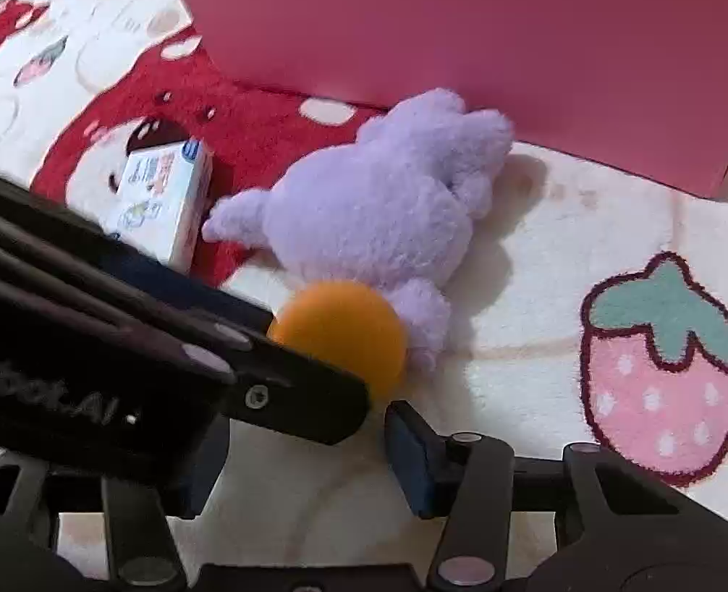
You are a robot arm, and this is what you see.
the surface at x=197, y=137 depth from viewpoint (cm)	26.9
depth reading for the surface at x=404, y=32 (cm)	20.4
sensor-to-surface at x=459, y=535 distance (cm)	6.7
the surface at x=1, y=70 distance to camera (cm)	44.7
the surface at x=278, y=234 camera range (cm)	18.7
